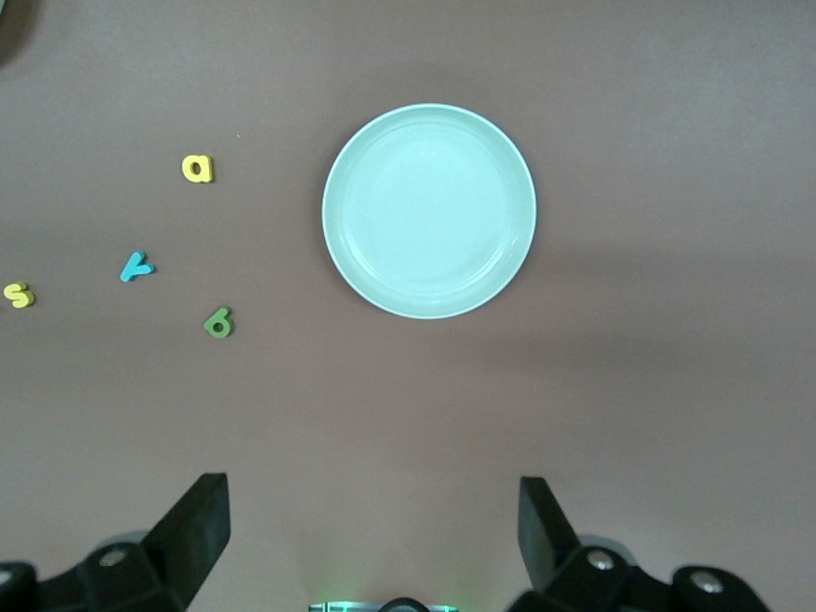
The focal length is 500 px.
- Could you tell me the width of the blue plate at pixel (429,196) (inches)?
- 7.7 in
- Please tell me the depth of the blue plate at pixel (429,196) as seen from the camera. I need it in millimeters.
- 471 mm
